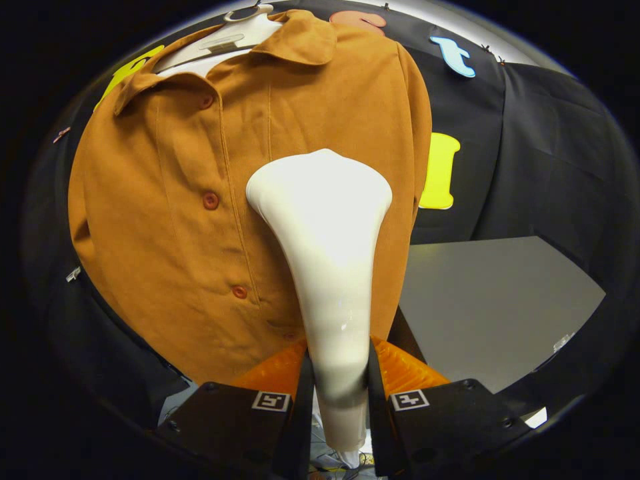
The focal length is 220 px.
[INFO] the point at (513,245) → the hanging brown suede button-front shirt near (189,219) length: 57.5 centimeters
[INFO] the white plastic garment steamer near (323,227) distance to camera: 12.2 centimeters
[INFO] 3D dist the point at (439,258) to the white plastic garment steamer near (323,227): 28.8 centimeters
